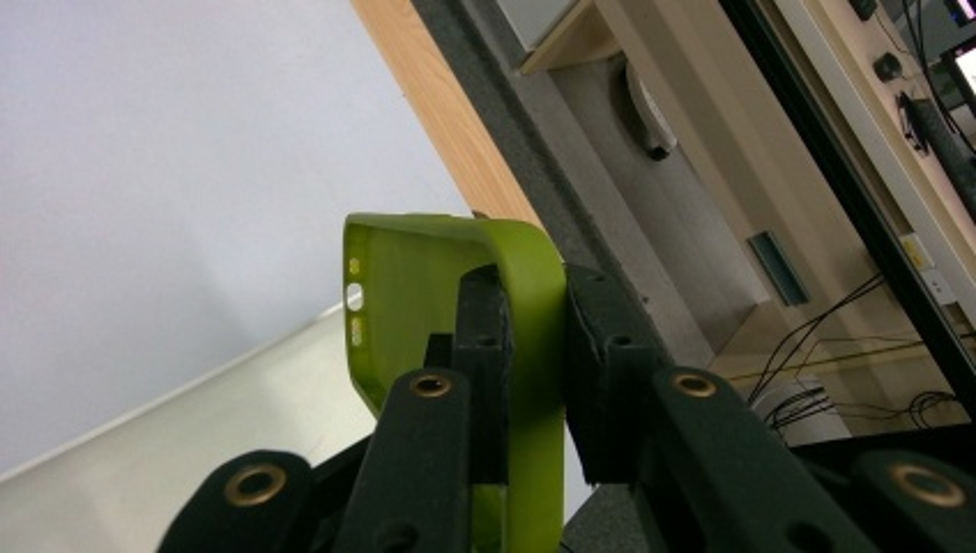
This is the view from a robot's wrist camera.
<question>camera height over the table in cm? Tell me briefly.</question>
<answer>It's 34.8 centimetres up.</answer>
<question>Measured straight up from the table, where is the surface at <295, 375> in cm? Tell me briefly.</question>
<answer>It's 0.0 centimetres up.</answer>
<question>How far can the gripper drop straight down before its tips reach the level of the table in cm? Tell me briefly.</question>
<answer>I'd estimate 26.4 centimetres.</answer>
